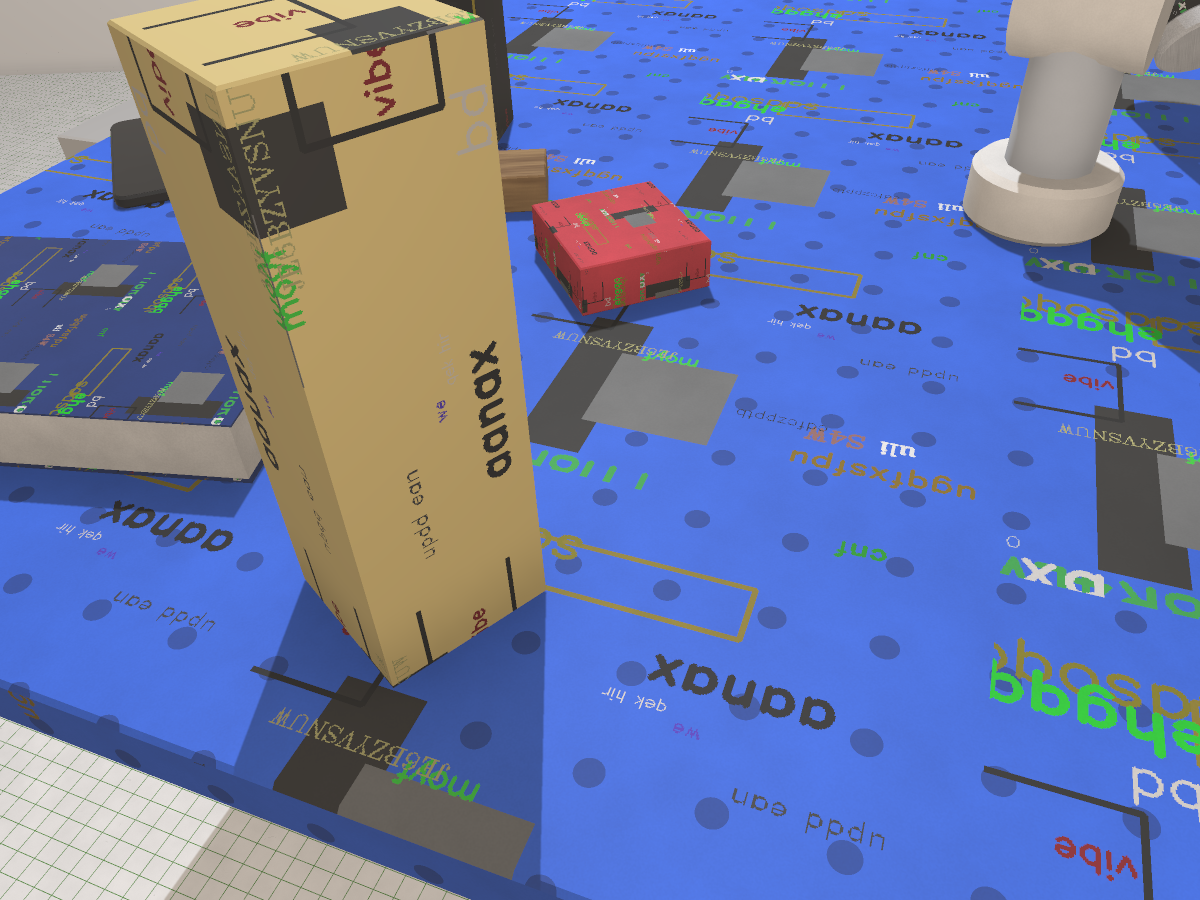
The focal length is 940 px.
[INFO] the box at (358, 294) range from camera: 0.239 m.
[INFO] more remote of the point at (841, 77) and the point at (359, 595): The point at (841, 77).
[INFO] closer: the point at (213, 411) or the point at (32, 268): The point at (213, 411).
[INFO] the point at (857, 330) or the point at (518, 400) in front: The point at (518, 400).
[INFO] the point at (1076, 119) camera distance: 0.510 m.
